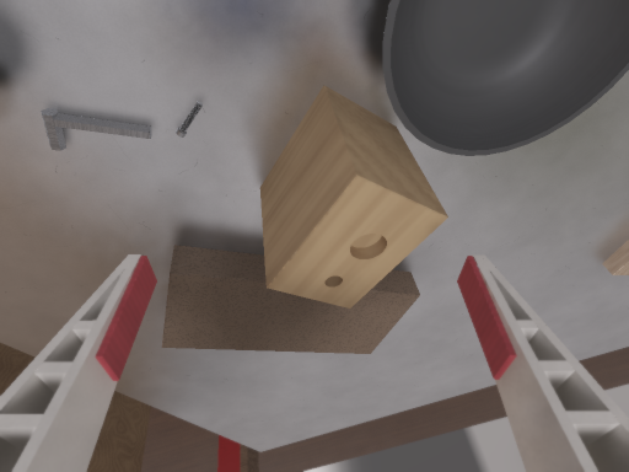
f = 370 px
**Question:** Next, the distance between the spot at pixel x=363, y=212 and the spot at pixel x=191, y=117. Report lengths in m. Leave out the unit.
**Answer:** 0.094

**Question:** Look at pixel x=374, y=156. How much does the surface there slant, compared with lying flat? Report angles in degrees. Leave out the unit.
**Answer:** 90

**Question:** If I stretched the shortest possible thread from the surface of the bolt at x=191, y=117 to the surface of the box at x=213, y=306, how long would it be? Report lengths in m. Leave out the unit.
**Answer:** 0.078

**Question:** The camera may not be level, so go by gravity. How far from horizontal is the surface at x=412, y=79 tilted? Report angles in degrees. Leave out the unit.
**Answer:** 48

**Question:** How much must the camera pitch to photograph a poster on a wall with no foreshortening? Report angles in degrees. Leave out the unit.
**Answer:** 44

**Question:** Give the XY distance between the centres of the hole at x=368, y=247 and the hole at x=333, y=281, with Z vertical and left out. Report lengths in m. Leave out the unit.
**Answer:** 0.025

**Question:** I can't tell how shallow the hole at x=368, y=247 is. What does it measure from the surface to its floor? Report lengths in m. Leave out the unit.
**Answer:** 0.007

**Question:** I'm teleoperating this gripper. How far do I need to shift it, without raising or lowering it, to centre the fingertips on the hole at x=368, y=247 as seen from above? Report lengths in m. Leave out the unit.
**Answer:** 0.032

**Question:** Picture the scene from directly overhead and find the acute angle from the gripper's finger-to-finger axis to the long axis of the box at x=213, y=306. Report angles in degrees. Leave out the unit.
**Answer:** 18

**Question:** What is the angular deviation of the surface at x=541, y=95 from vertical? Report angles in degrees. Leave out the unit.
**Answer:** 36

